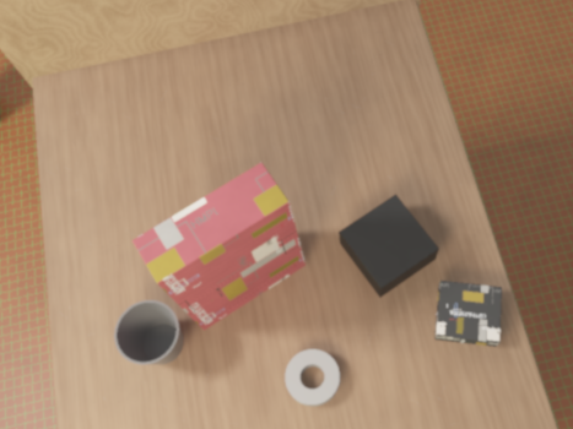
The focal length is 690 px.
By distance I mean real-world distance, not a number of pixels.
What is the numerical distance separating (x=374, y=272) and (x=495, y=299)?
0.532 ft

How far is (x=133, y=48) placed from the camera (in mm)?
1107

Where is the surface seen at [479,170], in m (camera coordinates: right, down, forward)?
(0.487, -0.110, 1.719)

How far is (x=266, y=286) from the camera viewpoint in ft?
3.10

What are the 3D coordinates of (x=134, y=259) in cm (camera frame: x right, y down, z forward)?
(-21.5, 6.4, 99.6)

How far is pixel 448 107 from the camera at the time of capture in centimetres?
103.6

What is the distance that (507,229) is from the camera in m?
1.65

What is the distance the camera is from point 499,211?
1673 millimetres

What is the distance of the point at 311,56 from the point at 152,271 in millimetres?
504

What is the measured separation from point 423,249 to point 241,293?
24.8 centimetres

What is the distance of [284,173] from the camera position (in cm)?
102.2

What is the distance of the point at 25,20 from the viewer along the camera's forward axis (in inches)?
39.67

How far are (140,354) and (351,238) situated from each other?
1.041ft

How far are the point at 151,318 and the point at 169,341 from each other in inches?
1.65

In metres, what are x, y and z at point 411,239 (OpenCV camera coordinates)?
(0.167, 0.034, 0.913)

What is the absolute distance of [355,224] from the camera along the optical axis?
3.046 ft

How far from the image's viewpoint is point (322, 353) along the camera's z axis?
0.90 metres

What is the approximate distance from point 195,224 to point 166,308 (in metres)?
0.18
